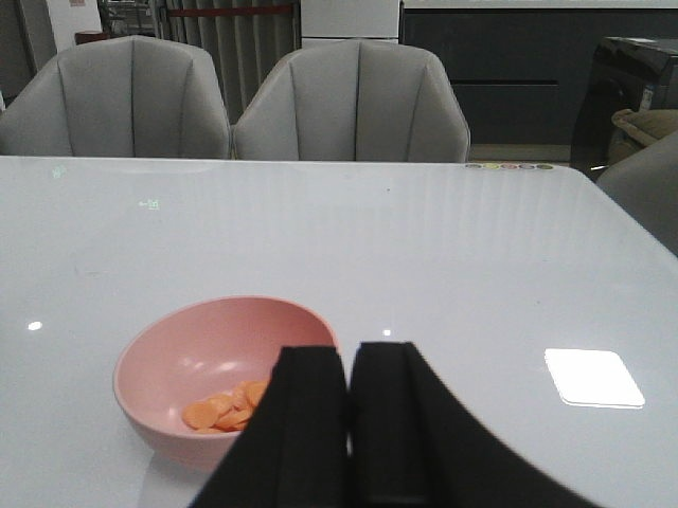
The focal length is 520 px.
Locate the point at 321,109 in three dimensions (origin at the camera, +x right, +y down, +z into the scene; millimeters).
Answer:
(-32, -288, 1134)

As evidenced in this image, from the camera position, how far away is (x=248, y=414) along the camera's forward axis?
1.093 ft

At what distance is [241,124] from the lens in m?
1.073

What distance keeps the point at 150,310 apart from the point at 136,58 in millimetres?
889

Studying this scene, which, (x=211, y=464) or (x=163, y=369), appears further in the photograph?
(x=163, y=369)

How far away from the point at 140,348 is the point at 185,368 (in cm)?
3.8

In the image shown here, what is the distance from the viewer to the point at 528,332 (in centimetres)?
43.9

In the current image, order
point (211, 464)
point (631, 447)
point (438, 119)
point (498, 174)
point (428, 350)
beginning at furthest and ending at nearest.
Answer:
point (438, 119) > point (498, 174) > point (428, 350) > point (631, 447) > point (211, 464)

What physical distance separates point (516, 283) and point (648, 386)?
0.156m

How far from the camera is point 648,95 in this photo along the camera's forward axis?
160.6 cm

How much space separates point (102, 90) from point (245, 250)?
79.5 cm

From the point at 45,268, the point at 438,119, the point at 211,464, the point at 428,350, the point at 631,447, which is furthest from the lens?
the point at 438,119

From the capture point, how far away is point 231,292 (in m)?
0.499

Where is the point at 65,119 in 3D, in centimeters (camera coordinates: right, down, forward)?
(-59.2, -26.9, 115.0)

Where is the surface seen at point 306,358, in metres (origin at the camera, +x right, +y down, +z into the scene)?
(-0.006, 0.024, 0.106)

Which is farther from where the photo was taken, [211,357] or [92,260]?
[92,260]

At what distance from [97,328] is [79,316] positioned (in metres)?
0.029

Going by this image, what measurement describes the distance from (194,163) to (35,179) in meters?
0.235

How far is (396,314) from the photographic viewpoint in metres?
0.462

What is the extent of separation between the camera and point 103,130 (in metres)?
1.177

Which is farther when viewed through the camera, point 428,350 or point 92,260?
point 92,260

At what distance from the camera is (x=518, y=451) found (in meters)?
0.328

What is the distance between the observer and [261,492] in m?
0.070
